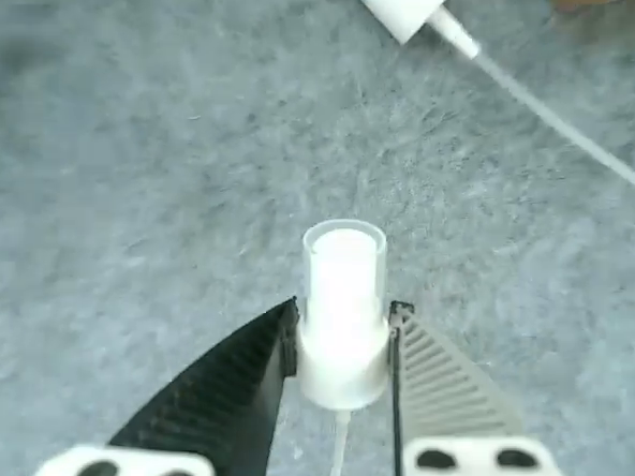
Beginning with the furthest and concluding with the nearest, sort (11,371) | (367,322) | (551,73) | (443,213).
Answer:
1. (11,371)
2. (443,213)
3. (551,73)
4. (367,322)

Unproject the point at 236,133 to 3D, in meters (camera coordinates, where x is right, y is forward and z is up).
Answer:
(-0.028, 0.166, 0.036)

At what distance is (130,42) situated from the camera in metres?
0.156

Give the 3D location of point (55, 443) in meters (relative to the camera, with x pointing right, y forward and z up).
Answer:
(-0.128, 0.236, -0.100)

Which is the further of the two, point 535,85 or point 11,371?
point 11,371

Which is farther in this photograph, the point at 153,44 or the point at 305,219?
the point at 305,219

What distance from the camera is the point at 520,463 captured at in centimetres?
7.5

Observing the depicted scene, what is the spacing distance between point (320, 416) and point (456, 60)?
6.12 inches

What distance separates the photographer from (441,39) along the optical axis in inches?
5.89

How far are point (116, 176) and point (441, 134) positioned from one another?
0.379 ft

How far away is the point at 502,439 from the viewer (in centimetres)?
7.9

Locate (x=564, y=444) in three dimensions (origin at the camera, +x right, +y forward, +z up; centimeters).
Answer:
(10.9, 21.3, -9.1)

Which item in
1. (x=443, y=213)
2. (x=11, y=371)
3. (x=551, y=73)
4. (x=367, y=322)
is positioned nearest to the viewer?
(x=367, y=322)

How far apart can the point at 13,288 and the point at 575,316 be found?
22.6cm

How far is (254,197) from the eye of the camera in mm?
176

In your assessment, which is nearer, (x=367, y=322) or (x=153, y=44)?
(x=367, y=322)

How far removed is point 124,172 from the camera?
0.175 meters

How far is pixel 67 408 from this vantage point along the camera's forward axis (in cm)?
22.6

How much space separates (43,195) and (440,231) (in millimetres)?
148

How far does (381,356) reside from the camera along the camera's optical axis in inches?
4.83

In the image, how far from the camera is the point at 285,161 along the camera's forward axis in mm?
169

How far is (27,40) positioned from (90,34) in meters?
0.022

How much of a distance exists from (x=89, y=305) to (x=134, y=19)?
11.4cm
